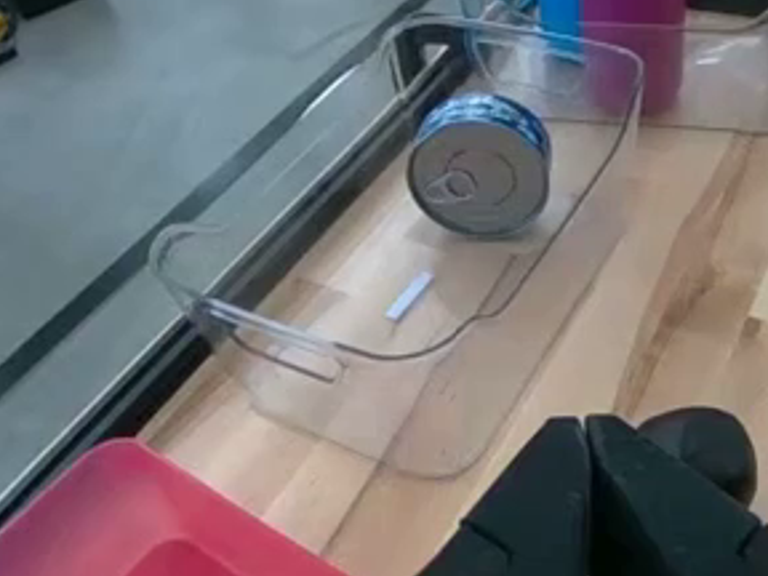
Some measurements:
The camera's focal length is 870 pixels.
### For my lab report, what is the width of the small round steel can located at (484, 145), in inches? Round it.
about 3 in

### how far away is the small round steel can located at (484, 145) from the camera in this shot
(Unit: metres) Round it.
about 0.50 m

